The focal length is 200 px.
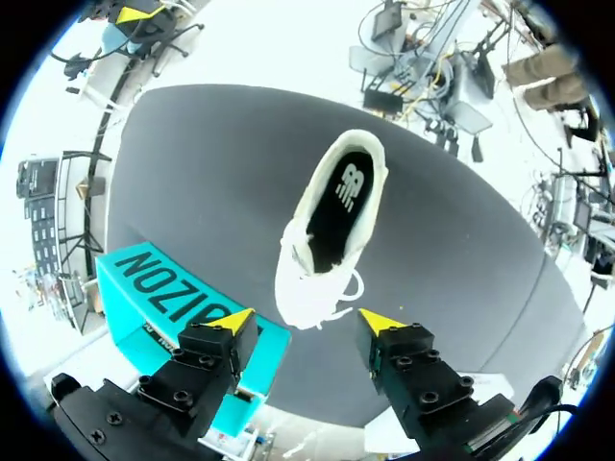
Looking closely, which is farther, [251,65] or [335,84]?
[251,65]

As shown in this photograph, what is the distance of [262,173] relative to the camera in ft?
1.02

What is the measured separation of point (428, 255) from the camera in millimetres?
288

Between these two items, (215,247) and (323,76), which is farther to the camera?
(323,76)

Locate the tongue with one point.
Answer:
(309, 265)

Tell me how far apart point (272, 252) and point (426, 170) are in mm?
282

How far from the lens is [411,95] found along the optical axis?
29.15 inches

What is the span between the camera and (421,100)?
72.7 centimetres

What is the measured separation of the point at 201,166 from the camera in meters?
0.33

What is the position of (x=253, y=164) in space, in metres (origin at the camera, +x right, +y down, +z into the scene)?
(-0.090, -0.116, 0.310)

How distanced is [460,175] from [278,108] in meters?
0.33

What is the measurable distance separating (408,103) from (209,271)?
108.8 cm

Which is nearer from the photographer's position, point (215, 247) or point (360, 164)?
point (360, 164)

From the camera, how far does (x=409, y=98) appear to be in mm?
753

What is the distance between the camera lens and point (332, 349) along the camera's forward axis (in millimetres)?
343

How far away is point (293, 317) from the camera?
27.8cm

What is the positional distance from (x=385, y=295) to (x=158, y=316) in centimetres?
36.6

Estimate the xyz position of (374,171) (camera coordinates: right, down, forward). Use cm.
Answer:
(7.3, -7.1, 20.7)
